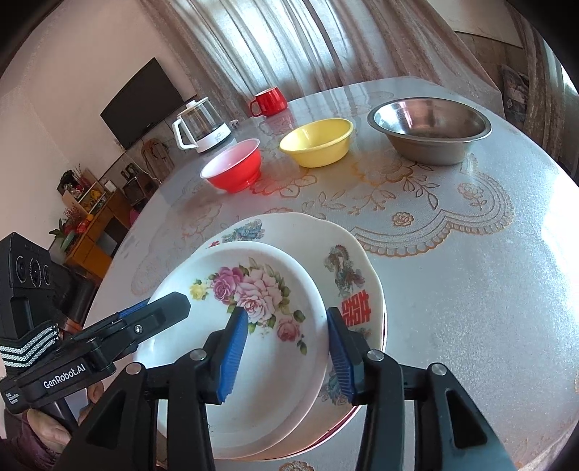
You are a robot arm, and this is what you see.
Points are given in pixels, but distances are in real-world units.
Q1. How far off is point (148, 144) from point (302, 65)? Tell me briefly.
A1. The distance separating point (302, 65) and point (148, 144) is roughly 5.8ft.

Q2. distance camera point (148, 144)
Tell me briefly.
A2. The range from the camera to point (148, 144) is 6.2ft.

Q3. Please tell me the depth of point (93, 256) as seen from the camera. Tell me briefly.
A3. From the viewpoint of this photo, point (93, 256) is 6.6ft away.

